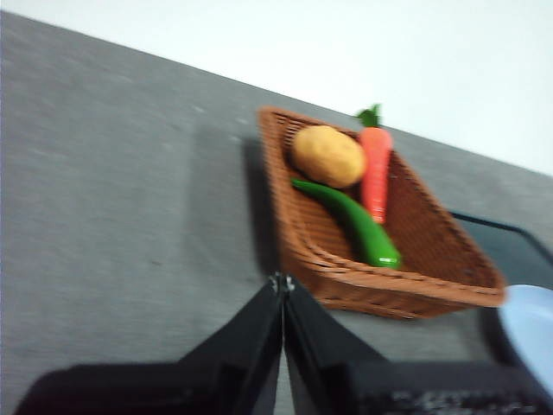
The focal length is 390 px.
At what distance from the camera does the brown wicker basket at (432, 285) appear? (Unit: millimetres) Approximately 278 mm
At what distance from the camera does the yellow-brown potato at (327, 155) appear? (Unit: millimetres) Approximately 448 mm
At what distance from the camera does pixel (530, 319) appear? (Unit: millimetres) Approximately 400 mm
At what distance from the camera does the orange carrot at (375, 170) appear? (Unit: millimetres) Approximately 460 mm
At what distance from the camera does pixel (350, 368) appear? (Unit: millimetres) Approximately 56 mm
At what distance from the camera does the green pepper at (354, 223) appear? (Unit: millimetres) Approximately 379 mm
